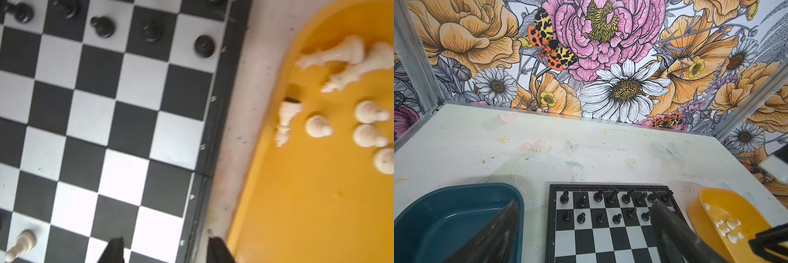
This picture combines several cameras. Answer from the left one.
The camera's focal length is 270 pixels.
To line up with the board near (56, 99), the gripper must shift left.
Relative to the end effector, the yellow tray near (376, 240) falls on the right.
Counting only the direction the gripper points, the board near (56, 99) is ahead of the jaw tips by 14 cm.
